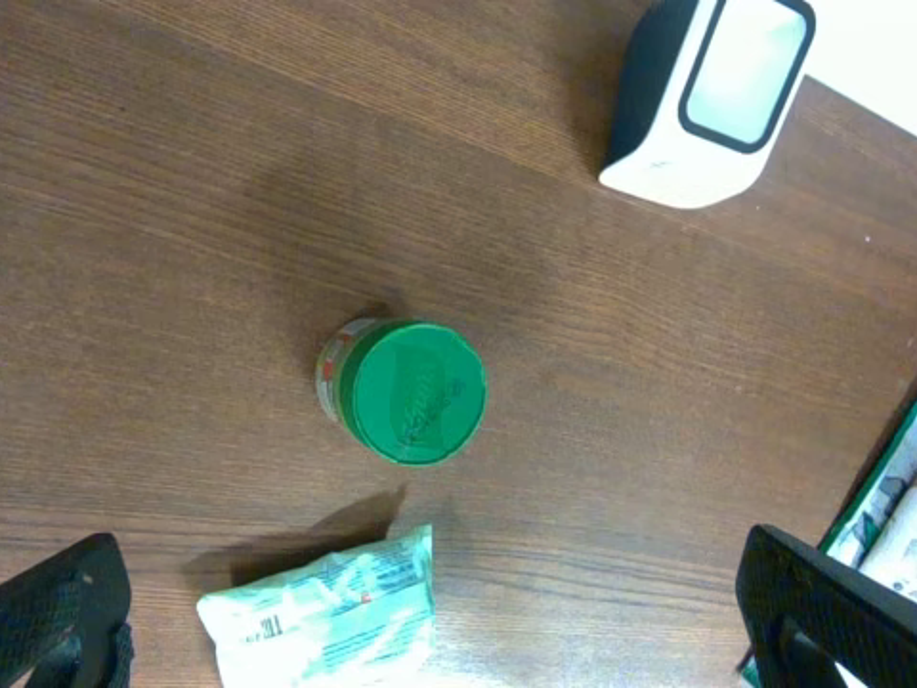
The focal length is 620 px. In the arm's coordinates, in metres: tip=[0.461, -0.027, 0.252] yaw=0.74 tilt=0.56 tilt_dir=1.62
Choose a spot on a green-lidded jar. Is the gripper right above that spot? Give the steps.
Green-lidded jar: at (400, 365)
Spot straight below the gripper: (257, 391)
Gap right in the image ≈ 0.052 m
Gap up in the image ≈ 0.019 m
Image right, in the arm's axes = (cos(yaw), sin(yaw)) = (cos(0.74), sin(0.74)) = (0.738, 0.674)
Image up, in the arm's axes = (-sin(yaw), cos(yaw)) = (-0.674, 0.738)
Move = gap right * image right + gap up * image up = 0.052 * (0.738, 0.674) + 0.019 * (-0.674, 0.738) = (0.026, 0.049) m
Goal = tip + move = (0.461, -0.027) + (0.026, 0.049) = (0.487, 0.022) m
Length of the move = sqrt(0.026^2 + 0.049^2) = 0.055 m
Lined up (within 0.02 m)? 0.055 >= 0.02, so no
